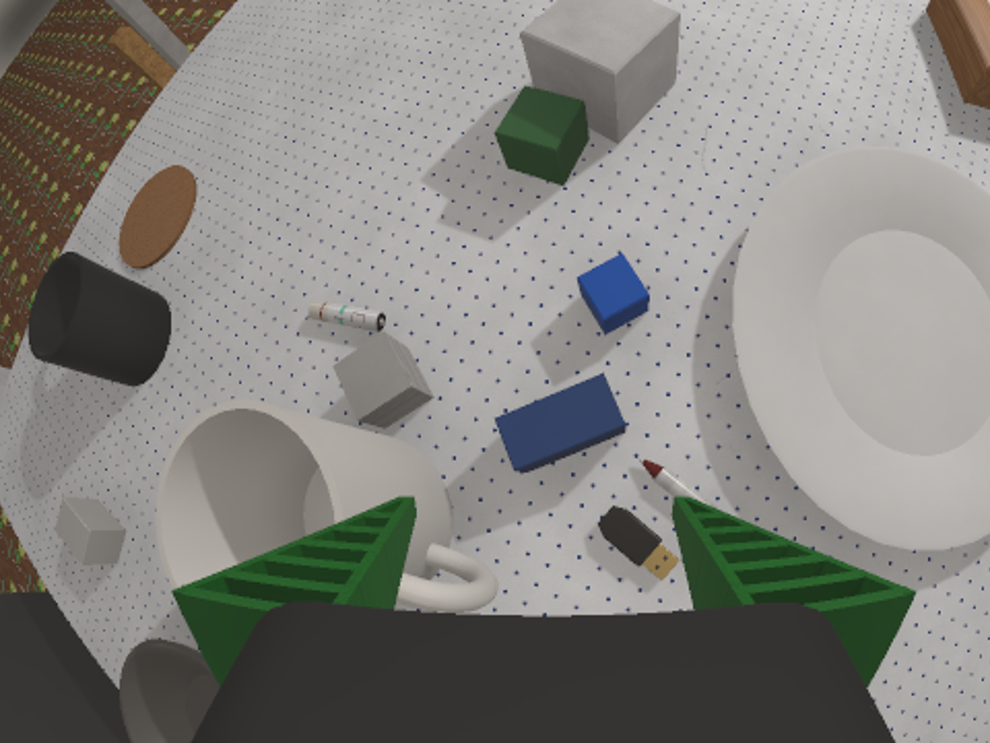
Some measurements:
Q: quick check: the mug at pixel [281, 496] left or right of the tool tip
A: left
Q: So is the battery at pixel [347, 316] left of the fingers, or right of them?
A: left
Q: Tell me the end-effector-frame translation to the cube at pixel [543, 135]. Answer in cm. Just the number. Count right and up and forward as positive.
A: -0.1, +10.2, +15.6
Q: For alignment with the USB stick at pixel [636, 541], is a rightward move of the end effector required? (Y/N)
A: Y
